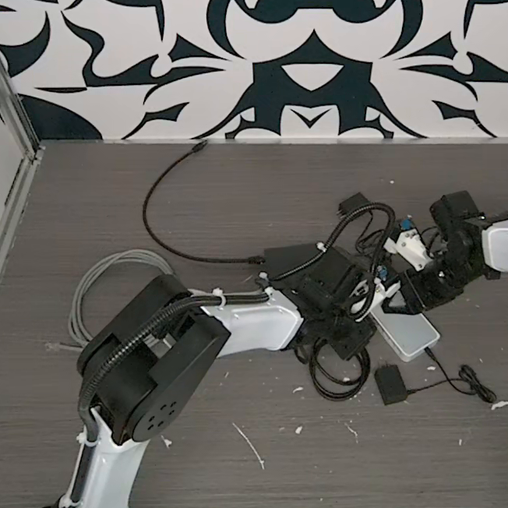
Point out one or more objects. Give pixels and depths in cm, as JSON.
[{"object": "grey coiled ethernet cable", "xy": [90, 274], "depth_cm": 101.6}]
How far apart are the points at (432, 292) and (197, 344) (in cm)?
46.9
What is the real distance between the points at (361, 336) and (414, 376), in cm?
12.9
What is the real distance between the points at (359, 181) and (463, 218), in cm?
36.8
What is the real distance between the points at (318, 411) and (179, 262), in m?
0.35
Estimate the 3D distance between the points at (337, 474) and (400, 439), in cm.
10.6
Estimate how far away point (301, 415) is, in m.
0.88
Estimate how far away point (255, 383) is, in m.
0.91
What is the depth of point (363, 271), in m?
0.79
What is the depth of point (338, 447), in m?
0.85
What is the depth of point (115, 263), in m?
1.03
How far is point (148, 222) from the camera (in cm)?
111.6
